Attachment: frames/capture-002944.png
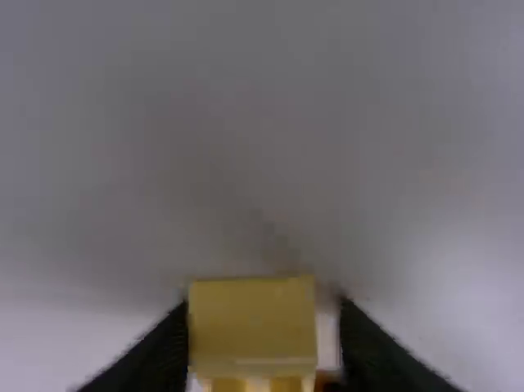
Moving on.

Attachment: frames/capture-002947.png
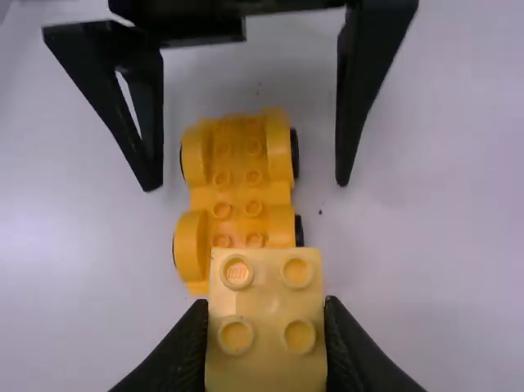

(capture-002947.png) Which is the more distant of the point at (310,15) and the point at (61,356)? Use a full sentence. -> Of the two, the point at (310,15) and the point at (61,356), the farther is the point at (310,15).
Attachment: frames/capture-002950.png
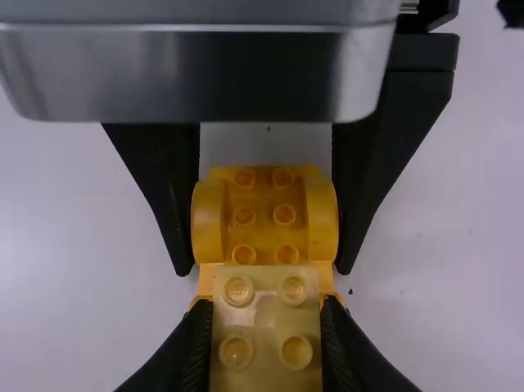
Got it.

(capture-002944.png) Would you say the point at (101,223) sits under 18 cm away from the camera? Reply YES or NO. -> YES
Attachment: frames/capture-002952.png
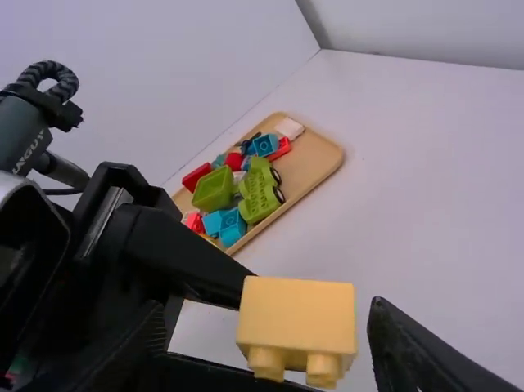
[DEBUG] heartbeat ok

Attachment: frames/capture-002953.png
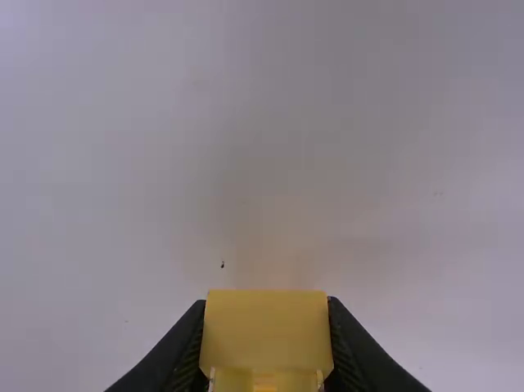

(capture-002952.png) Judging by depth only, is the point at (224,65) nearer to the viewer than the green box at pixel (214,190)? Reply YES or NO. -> NO
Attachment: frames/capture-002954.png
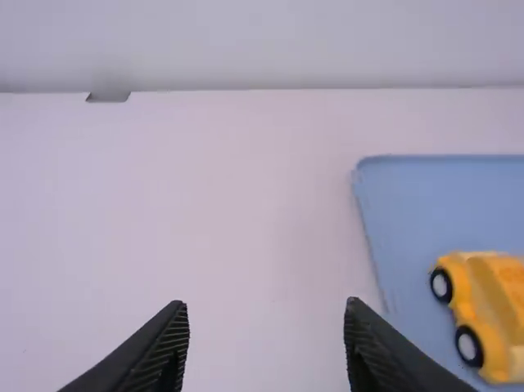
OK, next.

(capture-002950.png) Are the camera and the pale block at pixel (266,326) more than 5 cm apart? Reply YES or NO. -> YES
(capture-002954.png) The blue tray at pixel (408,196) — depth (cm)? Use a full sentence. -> From where the picture was taken, the blue tray at pixel (408,196) is about 35.1 cm away.
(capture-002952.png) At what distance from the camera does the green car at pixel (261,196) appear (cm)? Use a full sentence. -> The green car at pixel (261,196) is at a depth of 44.9 cm.
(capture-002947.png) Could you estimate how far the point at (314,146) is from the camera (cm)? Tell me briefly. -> The point at (314,146) is at a depth of 18.7 cm.
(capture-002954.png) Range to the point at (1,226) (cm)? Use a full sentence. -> The point at (1,226) lies at roughly 33.6 cm from the camera.
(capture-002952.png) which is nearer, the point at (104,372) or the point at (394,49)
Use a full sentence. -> In the depth comparison of the point at (104,372) and the point at (394,49), the closer one is the point at (104,372).
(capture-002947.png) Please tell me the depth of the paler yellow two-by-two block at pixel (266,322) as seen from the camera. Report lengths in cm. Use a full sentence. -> The distance from the camera to the paler yellow two-by-two block at pixel (266,322) is 8.6 cm.
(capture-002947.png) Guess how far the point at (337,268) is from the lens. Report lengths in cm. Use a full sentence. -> Relative to the camera, the point at (337,268) sits at a depth of 16.2 cm.
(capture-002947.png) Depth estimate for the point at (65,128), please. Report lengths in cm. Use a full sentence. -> The distance between the lens and the point at (65,128) is 22.1 cm.
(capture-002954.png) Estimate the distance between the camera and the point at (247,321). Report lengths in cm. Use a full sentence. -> The camera sees the point at (247,321) at a depth of 26.7 cm.
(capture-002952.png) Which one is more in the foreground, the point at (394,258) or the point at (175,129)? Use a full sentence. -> Comparing the point at (394,258) with the point at (175,129), the nearer to the camera is the point at (394,258).
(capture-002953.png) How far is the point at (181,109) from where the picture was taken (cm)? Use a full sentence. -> Seen from the camera, the point at (181,109) lies at a depth of 9.8 cm.
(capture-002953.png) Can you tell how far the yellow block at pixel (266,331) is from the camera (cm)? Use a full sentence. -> The distance from the camera to the yellow block at pixel (266,331) is 8.1 cm.
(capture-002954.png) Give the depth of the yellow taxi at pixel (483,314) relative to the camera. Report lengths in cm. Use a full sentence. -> Relative to the camera, the yellow taxi at pixel (483,314) sits at a depth of 23.0 cm.
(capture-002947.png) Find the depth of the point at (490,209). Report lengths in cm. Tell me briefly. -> The depth of the point at (490,209) is 16.0 cm.
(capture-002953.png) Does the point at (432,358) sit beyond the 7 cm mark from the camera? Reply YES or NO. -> YES
